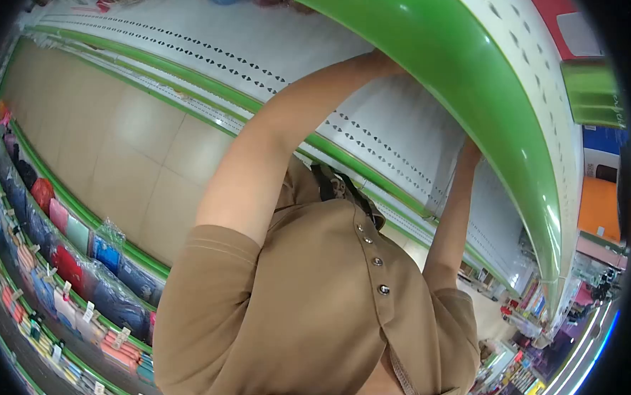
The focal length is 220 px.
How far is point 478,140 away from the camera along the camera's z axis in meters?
0.070

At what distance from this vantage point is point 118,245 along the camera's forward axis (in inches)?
37.69

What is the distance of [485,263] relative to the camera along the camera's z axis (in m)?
0.541

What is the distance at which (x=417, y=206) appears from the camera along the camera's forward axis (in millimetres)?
422

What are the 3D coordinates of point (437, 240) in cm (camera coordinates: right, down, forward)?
(24.1, 8.5, 37.6)

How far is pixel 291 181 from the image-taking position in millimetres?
407

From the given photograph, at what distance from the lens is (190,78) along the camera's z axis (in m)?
0.286

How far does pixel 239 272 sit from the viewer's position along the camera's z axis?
0.475 feet

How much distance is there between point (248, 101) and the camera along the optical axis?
0.319 meters

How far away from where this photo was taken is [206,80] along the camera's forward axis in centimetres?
29.2

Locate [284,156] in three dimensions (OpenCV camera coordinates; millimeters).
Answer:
(-34, -45, 237)

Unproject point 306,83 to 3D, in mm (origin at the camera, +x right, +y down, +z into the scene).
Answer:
(-9, -136, 234)
